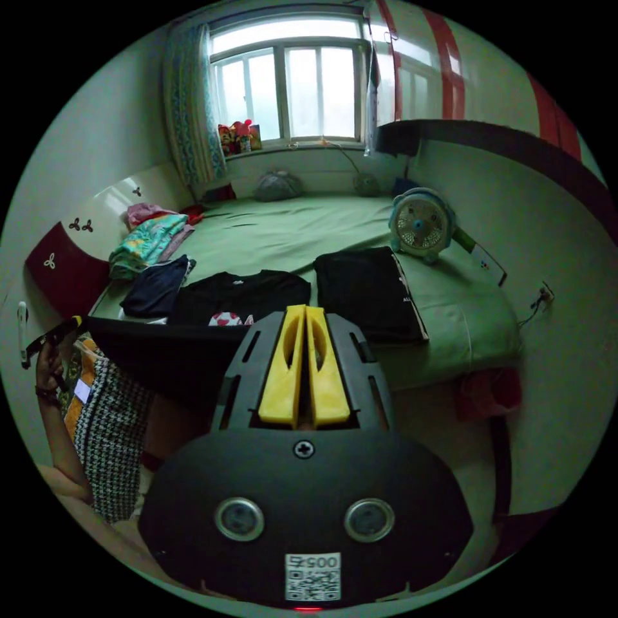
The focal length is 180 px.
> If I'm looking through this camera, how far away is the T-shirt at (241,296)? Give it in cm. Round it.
Approximately 60 cm.
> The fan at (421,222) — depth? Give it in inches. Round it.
About 24 in from the camera.
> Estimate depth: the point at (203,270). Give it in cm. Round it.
73 cm or so.
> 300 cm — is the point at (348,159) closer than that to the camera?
Yep
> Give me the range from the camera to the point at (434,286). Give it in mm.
I'd estimate 594 mm.
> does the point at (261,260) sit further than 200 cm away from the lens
Nope
